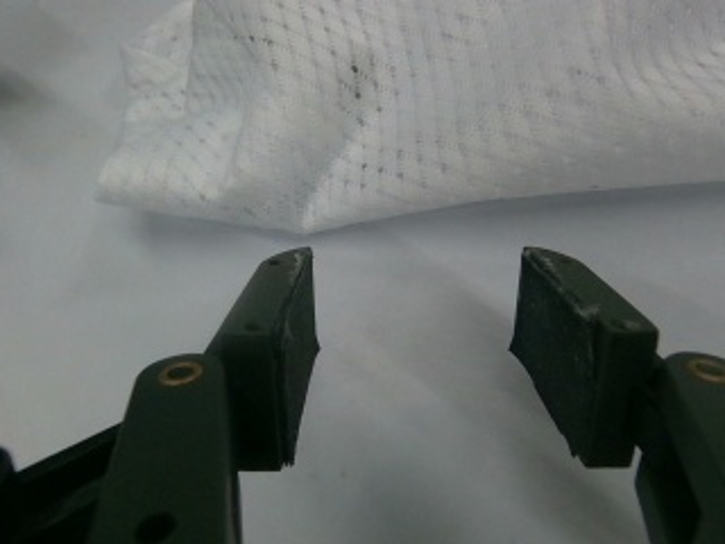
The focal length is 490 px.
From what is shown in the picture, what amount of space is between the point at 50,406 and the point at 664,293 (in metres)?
0.17

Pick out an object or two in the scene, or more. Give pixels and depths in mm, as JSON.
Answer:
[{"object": "cloth", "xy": [499, 103], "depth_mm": 131}]

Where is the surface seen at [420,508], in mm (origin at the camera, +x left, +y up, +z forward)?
(-13, -53, 110)

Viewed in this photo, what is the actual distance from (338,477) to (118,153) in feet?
0.38

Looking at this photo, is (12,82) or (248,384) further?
(12,82)

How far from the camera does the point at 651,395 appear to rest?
0.220ft

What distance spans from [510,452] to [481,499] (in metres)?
0.01

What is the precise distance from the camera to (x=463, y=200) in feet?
0.45

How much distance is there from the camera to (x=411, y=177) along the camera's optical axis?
0.14 m

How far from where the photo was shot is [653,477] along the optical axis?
66mm

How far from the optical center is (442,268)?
0.13 metres

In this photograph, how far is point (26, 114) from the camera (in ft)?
0.72

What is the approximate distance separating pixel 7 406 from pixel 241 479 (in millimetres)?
83

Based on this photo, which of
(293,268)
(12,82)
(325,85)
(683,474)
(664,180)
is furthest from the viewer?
(12,82)

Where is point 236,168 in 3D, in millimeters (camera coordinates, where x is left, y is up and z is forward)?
(36, 29, 143)

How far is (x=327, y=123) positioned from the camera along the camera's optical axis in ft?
0.48

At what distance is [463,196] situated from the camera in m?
0.14
